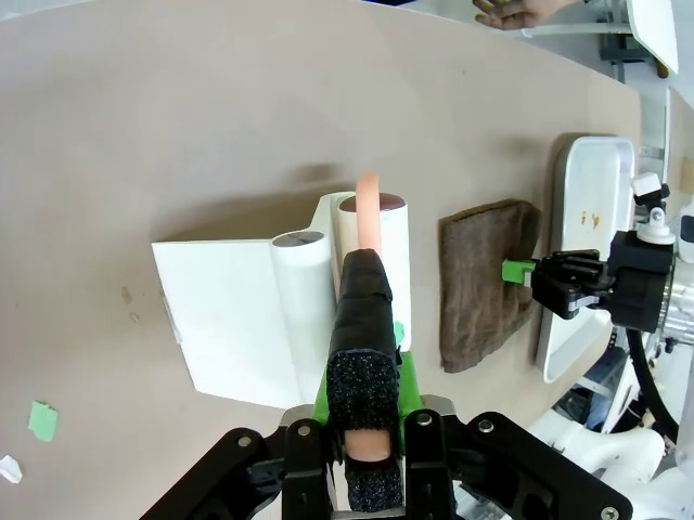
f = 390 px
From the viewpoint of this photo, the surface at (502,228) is 14.7 in away.
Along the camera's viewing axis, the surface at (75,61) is 5.7 in out.
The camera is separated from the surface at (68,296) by 7.1 in.
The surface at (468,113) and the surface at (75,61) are 12.0 in apart.
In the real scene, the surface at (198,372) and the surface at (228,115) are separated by 6.3 in, point to point.
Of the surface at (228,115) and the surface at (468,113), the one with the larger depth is the surface at (468,113).
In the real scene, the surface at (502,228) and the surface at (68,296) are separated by 14.6 in, point to point.
